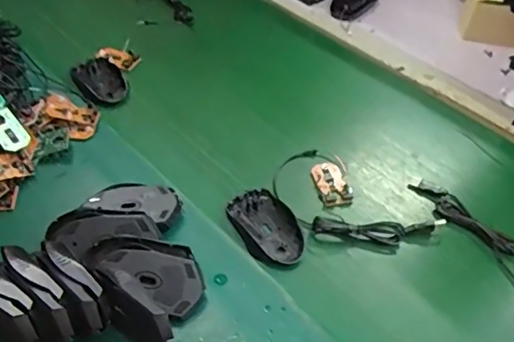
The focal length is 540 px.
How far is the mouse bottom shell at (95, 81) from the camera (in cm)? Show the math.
Endpoints: (88, 59), (112, 106)
Physical span ~ 7.9 cm
Span in pixels = sqrt((112 - 88)**2 + (106 - 59)**2) = 53 px
Distance = focal length * physical span / span in pixels = 540 * 7.9 / 53 = 80.5 cm
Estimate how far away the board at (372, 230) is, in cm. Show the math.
Endpoints: (292, 155), (429, 236)
Physical span ~ 18.9 cm
Span in pixels = sqrt((429 - 292)**2 + (236 - 155)**2) = 159 px
Distance = focal length * physical span / span in pixels = 540 * 18.9 / 159 = 64.2 cm
